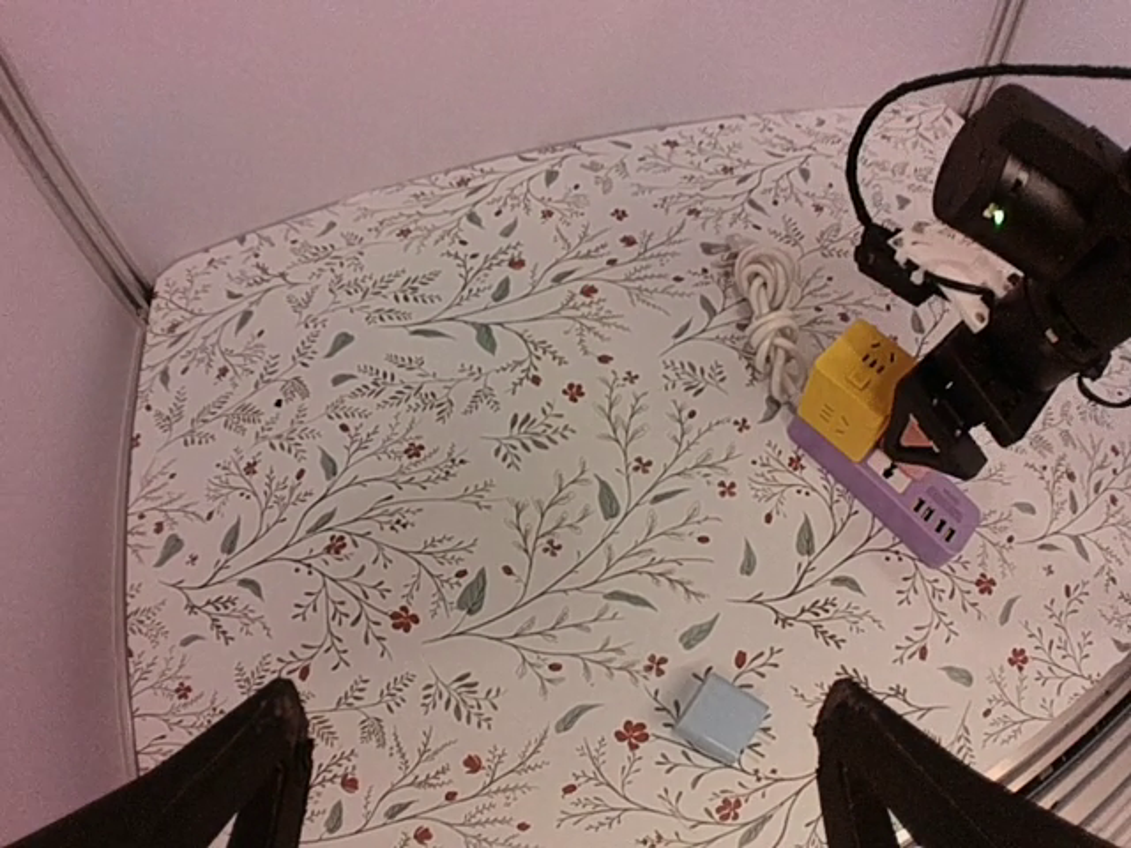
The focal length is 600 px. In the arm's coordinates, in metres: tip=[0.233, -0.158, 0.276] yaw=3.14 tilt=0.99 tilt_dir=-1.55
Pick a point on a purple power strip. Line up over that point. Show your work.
Purple power strip: pixel (928, 513)
Where the gripper would land: (574, 742)
Offset right in the picture ≈ 0.246 m
Offset up in the picture ≈ 0.128 m
Picture right, in the arm's axes = (cos(yaw), sin(yaw)) = (cos(3.14), sin(3.14)) = (-1.000, 0.002)
Picture up, in the arm's axes = (-sin(yaw), cos(yaw)) = (-0.002, -1.000)
Move = offset right × picture right + offset up × picture up = 0.246 × (-1.000, 0.002) + 0.128 × (-0.002, -1.000) = (-0.246, -0.128) m
Goal = tip + move = (0.233, -0.158) + (-0.246, -0.128) = (-0.013, -0.286) m
Distance to move = √((-0.246)² + (-0.128)²) = 0.277 m
Lined up to begin with (within 0.02 m)? 0.277 ≥ 0.02, so no
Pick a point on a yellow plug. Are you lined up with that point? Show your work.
Yellow plug: pixel (850, 389)
Where the gripper would land: (574, 742)
Offset right in the picture ≈ 0.173 m
Offset up in the picture ≈ 0.190 m
Picture right, in the arm's axes = (cos(yaw), sin(yaw)) = (cos(3.14), sin(3.14)) = (-1.000, 0.002)
Picture up, in the arm's axes = (-sin(yaw), cos(yaw)) = (-0.002, -1.000)
Move = offset right × picture right + offset up × picture up = 0.173 × (-1.000, 0.002) + 0.190 × (-0.002, -1.000) = (-0.173, -0.190) m
Goal = tip + move = (0.233, -0.158) + (-0.173, -0.190) = (0.060, -0.348) m
Distance to move = √((-0.173)² + (-0.190)²) = 0.257 m
Lined up (within 0.02 m)? 0.257 ≥ 0.02, so no
